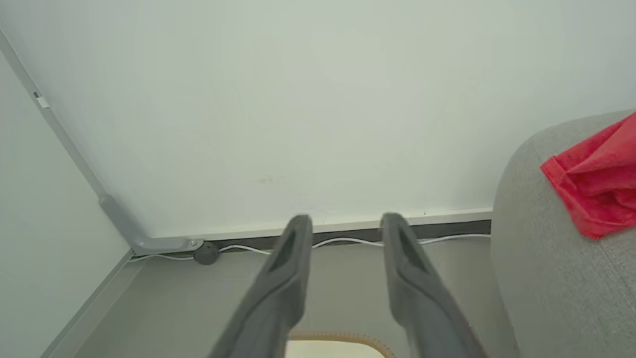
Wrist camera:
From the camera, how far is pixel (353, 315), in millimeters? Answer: About 620 millimeters
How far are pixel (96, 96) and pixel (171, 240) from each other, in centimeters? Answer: About 36.3 centimeters
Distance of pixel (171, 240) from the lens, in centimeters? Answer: About 86.5 centimeters
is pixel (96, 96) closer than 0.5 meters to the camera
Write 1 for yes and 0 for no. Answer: 0
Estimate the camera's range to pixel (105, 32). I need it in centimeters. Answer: About 63.2 centimeters
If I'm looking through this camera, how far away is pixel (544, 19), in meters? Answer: About 0.496 meters
